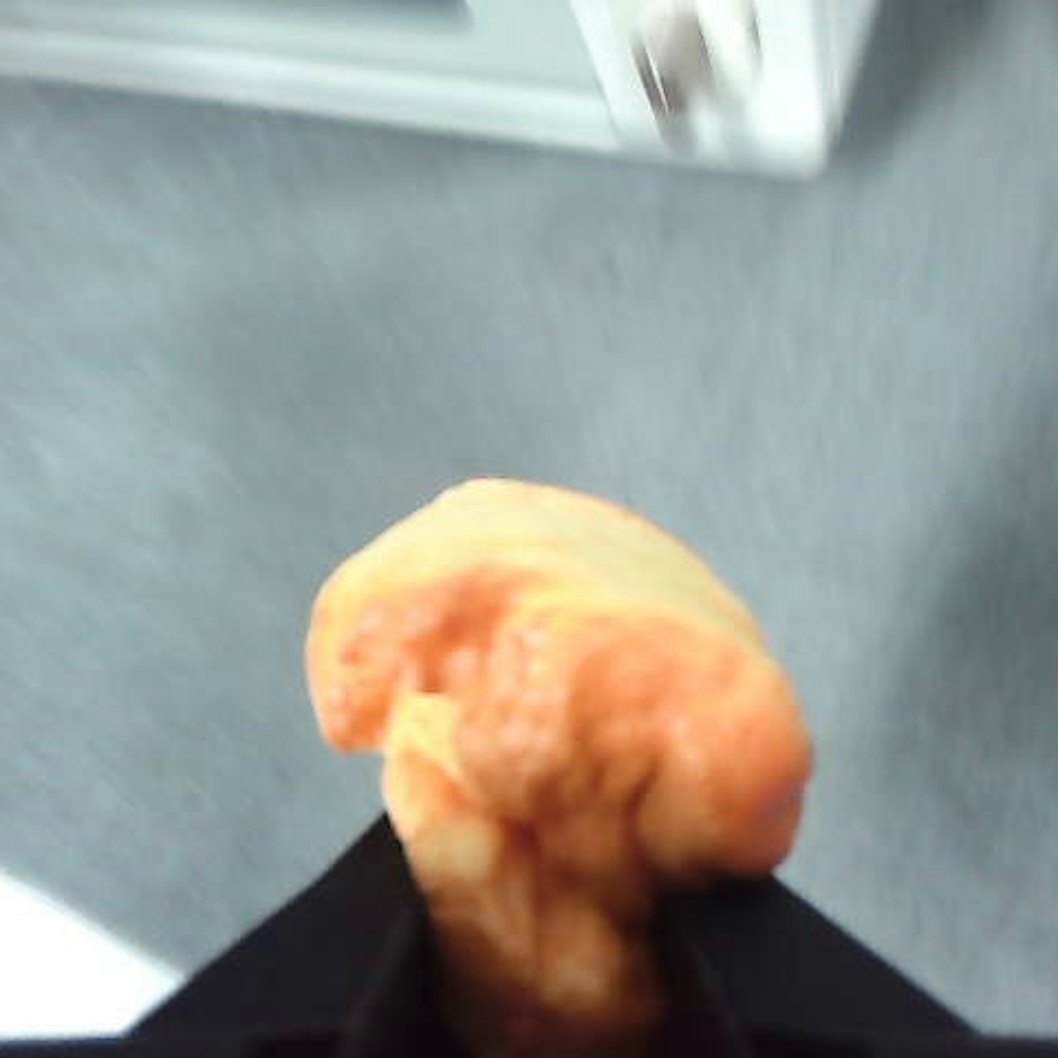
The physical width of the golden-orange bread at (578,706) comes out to 4 centimeters.
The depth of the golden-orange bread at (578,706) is 8 centimeters.
